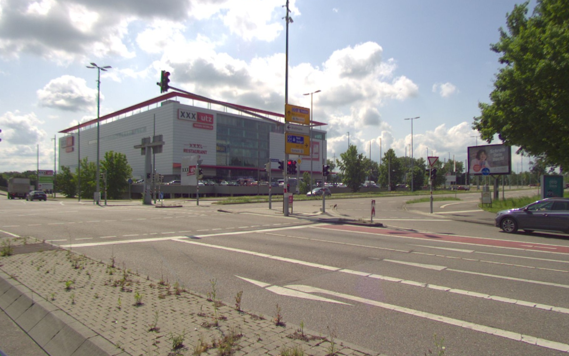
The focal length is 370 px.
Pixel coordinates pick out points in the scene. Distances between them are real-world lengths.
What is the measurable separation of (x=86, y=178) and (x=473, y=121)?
67200 mm

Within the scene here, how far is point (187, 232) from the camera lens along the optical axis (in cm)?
1280

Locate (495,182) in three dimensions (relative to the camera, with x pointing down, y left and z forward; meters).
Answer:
(0.37, -19.67, 33.85)

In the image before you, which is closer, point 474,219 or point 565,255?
point 565,255

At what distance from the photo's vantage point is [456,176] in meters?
43.7

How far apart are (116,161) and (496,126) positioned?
54.3 meters

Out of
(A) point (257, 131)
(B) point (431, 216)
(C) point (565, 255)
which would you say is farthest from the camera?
(A) point (257, 131)

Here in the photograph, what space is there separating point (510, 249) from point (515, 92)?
13.3 meters

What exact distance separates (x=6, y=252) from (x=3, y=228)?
26.7 feet

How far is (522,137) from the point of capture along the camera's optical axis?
72.3 ft

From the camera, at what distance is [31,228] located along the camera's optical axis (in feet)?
43.2

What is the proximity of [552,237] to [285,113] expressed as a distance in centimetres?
1519

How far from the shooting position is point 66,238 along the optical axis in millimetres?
10538

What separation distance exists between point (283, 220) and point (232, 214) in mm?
4807

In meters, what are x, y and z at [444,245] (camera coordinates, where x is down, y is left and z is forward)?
(1.94, -4.72, 10.73)

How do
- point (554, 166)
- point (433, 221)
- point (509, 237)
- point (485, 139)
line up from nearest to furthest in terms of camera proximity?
point (509, 237)
point (433, 221)
point (485, 139)
point (554, 166)

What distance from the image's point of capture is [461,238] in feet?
41.5

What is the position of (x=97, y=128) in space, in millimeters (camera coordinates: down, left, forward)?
(-5093, 19828, 39434)

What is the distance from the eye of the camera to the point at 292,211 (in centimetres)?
2375

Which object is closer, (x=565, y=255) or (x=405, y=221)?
(x=565, y=255)

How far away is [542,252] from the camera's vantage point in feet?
31.2

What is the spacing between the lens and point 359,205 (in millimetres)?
32449
